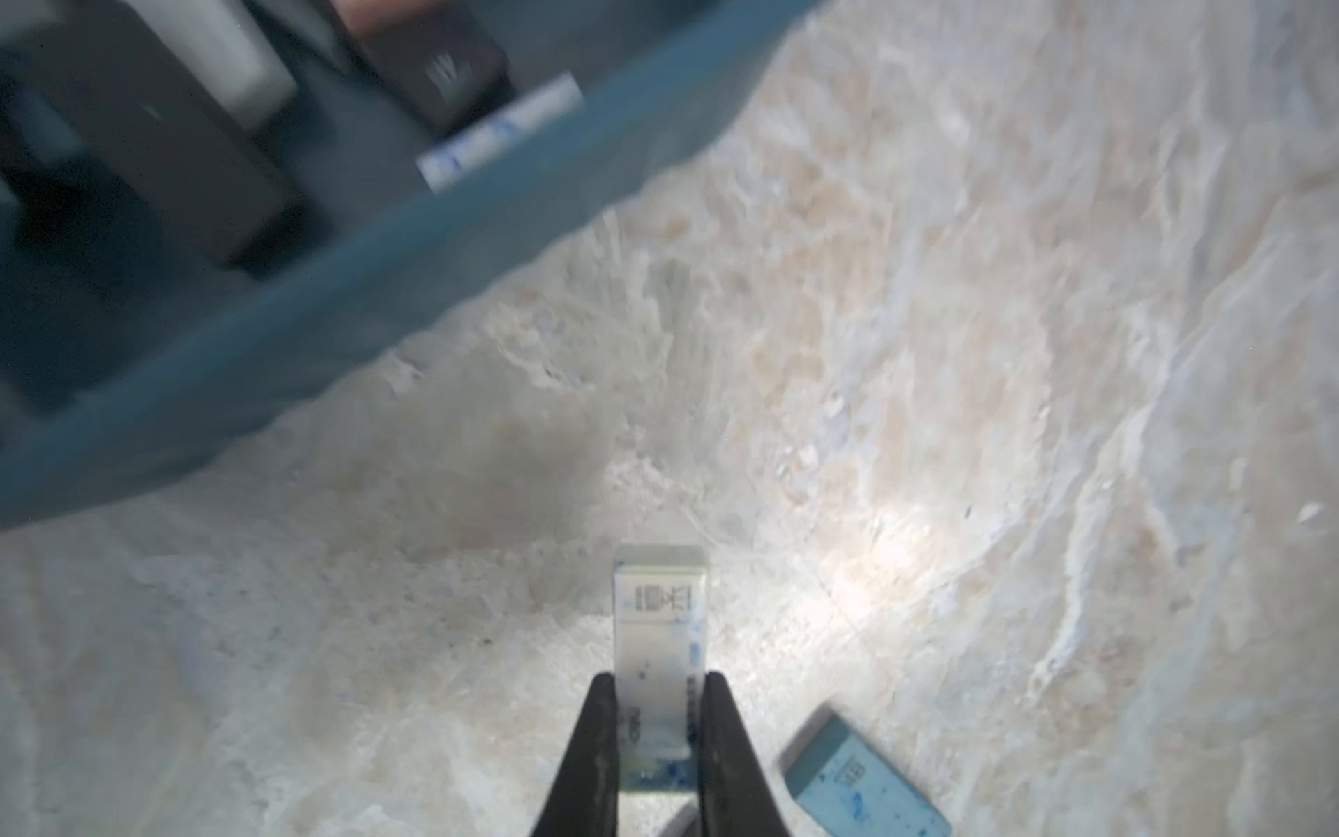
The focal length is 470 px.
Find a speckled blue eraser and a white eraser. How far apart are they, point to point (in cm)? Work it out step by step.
Speckled blue eraser: at (844, 782), depth ≈ 13.3 cm
White eraser: at (657, 573), depth ≈ 8.3 cm
Difference across the image ≈ 8.8 cm
Depth difference = 13.3 - 8.3 = 5.0 cm
Total distance = √(difference across the image² + depth difference²) = √(8.8² + 5.0²) = 10.1 cm
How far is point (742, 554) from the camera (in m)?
0.14
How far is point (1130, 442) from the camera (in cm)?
14.9
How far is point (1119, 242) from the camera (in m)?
0.15
